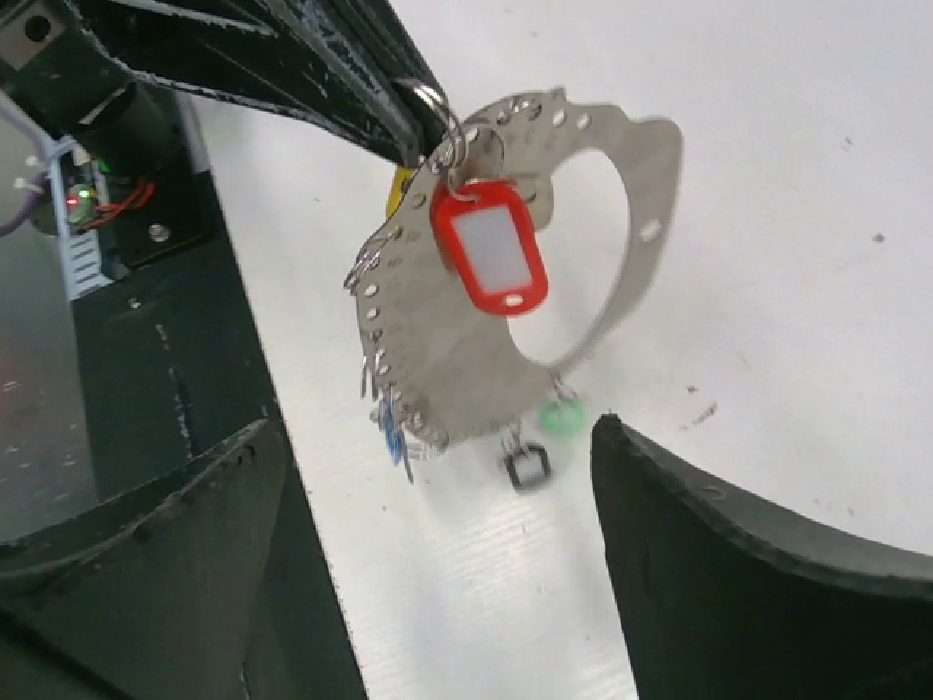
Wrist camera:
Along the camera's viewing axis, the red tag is 15.4 cm out.
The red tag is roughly 2.2 cm across.
